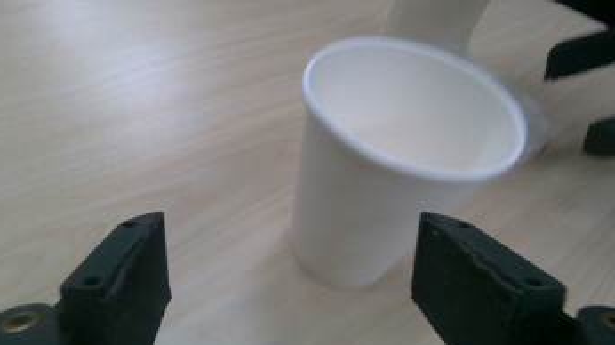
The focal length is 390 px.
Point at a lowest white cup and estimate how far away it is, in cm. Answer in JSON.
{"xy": [416, 130], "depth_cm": 16.6}
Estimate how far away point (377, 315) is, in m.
0.184
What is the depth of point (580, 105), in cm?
32.0
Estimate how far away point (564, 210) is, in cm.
24.2
